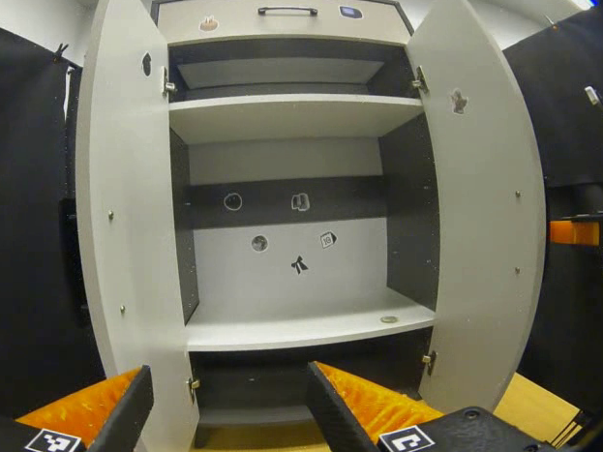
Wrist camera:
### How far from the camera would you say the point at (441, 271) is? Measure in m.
Roughly 0.529 metres.

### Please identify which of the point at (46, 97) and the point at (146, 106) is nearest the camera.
The point at (146, 106) is in front.

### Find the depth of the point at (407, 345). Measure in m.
The camera is 0.631 metres from the point at (407, 345).

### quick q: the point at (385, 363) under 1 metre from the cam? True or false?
true

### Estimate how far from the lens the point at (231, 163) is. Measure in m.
Its depth is about 0.695 metres.

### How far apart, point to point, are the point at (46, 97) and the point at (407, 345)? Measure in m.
Best guess: 1.340 metres.

